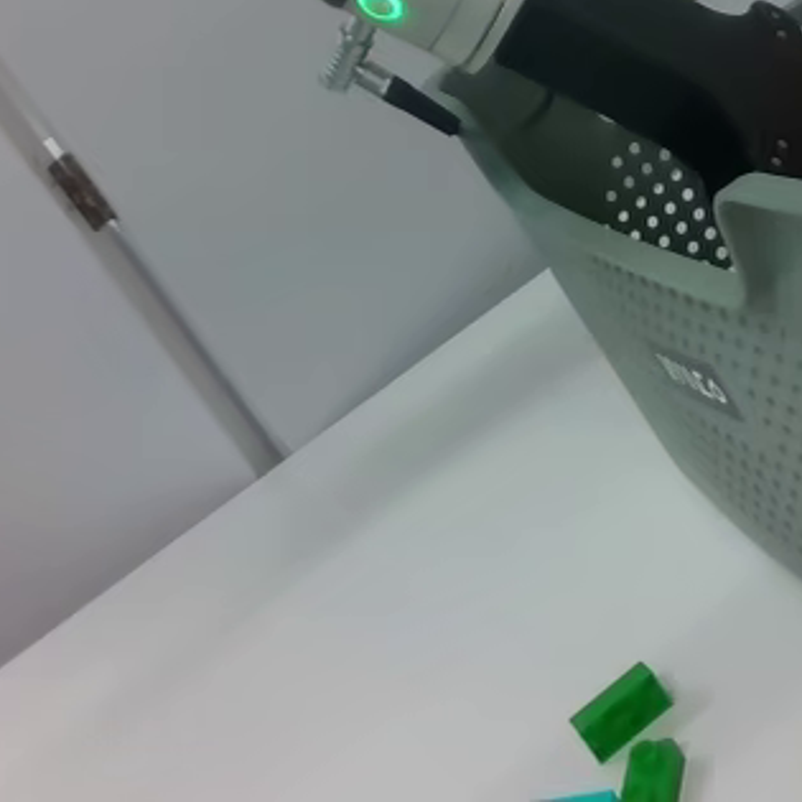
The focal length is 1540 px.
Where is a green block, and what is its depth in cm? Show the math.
Position in the image: (637, 698)
Opposite edges: (586, 742), (659, 681)
Apparent size = sqrt((659 - 586)^2 + (742 - 681)^2) = 95 px
True size: about 3.0 cm
Depth = focal length * true size / apparent size = 1540 * 3.0 / 95 = 48.6 cm
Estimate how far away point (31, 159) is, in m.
0.799
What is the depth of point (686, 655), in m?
0.531
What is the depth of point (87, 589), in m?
0.852
